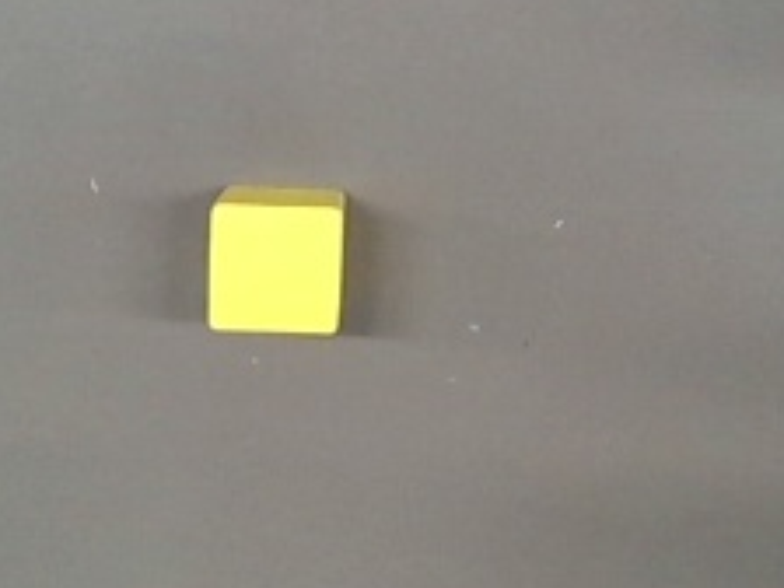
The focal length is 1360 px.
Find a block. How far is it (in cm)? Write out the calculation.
Pixel: (274, 239)
Edges: (273, 330), (279, 190)
Size in the image = √((279 − 273)² + (330 − 190)²) = 140 px
Real size ≈ 5.3 cm
Distance from the camera = focal length × real size / size in the image = 1360 × 5.3 / 140 = 51.5 cm
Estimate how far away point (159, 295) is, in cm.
56.7
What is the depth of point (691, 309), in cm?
56.2
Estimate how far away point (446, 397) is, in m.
0.571
